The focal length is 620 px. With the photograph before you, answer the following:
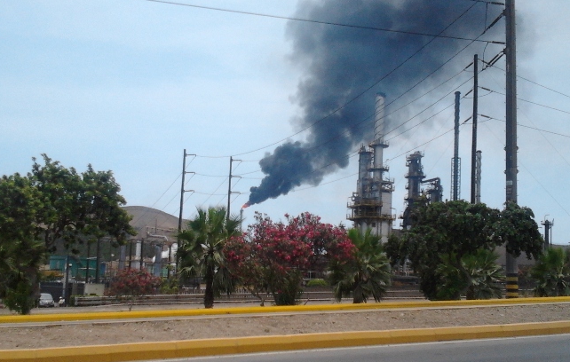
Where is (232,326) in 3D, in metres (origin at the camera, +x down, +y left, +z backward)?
(3.14, 1.13, -13.39)

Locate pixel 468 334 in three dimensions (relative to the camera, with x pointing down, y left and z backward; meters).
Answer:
(3.48, -4.16, -13.99)

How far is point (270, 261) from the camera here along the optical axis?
2099 centimetres

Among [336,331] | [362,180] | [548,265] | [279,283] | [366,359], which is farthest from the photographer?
[362,180]

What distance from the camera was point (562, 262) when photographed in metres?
26.7

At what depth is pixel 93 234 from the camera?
29.6m

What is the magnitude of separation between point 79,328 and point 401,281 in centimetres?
5042

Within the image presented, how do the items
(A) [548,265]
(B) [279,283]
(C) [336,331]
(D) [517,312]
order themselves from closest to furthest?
(C) [336,331]
(D) [517,312]
(B) [279,283]
(A) [548,265]

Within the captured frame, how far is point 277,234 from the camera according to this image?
818 inches

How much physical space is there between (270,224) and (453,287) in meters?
8.77

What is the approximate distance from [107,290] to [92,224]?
1600 cm

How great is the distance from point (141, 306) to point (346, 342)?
80.6 feet

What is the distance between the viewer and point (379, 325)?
46.9 feet

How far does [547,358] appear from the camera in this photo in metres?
11.2

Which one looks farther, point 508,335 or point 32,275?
point 32,275

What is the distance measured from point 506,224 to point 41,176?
20603 millimetres

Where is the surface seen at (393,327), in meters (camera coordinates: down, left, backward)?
(3.36, -2.49, -14.13)

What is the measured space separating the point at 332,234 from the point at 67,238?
14903 millimetres

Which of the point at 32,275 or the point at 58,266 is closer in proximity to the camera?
the point at 32,275

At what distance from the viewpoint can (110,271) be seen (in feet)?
190

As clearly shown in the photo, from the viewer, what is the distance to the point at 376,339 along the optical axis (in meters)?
13.0

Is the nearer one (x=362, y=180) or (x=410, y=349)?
(x=410, y=349)

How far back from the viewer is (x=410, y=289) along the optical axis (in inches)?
1875
